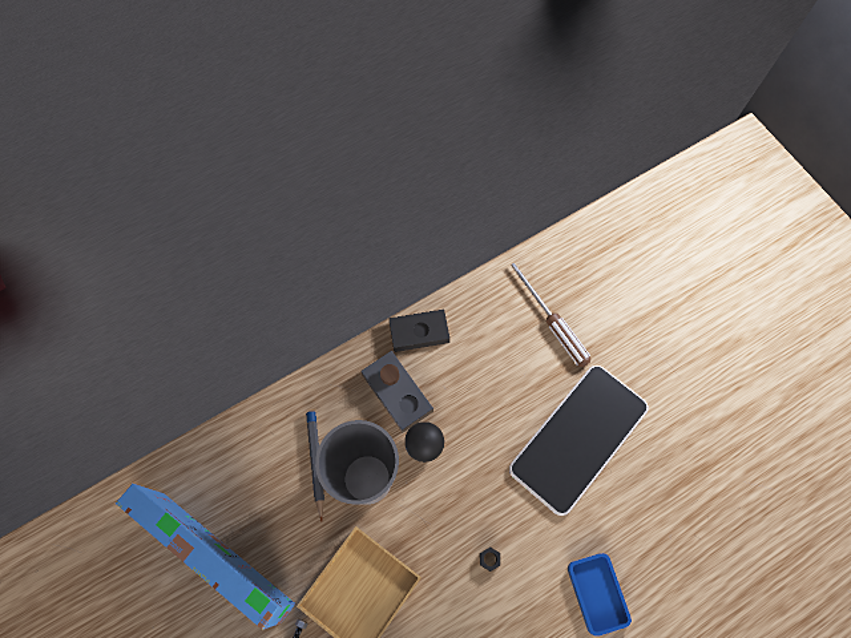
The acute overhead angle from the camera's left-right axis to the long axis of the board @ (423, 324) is 10 degrees.
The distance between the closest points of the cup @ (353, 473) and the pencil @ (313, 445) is 1.8 cm.
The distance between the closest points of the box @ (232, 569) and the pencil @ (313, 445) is 7.2 cm.
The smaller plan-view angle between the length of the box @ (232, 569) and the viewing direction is 54 degrees.
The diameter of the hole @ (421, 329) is 1.7 cm.
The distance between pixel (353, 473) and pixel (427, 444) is 8.5 cm.
